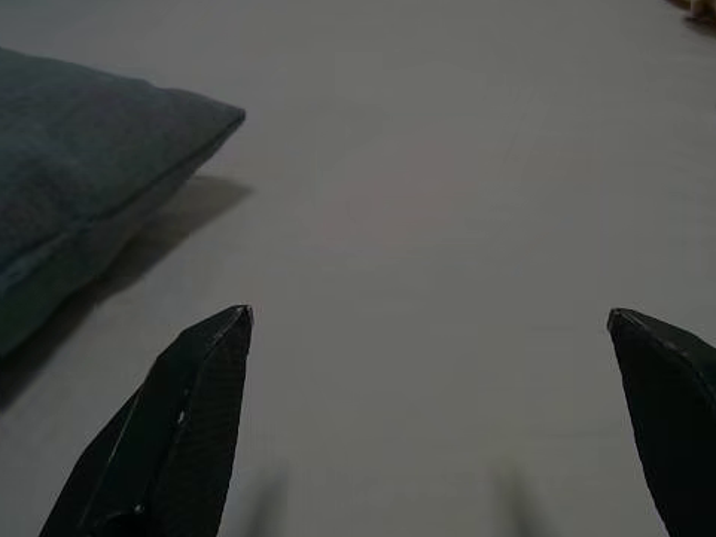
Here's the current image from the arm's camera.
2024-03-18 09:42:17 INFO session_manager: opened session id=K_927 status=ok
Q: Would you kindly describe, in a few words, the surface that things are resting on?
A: A plain, pale grey surface.
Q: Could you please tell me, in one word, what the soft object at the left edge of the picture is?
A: Pillow.
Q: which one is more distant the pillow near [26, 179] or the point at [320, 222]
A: The point at [320, 222]
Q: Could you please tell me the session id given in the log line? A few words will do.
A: The session id is K_927.
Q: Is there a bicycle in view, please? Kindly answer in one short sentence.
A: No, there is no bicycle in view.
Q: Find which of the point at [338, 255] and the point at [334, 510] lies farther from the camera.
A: The point at [338, 255]
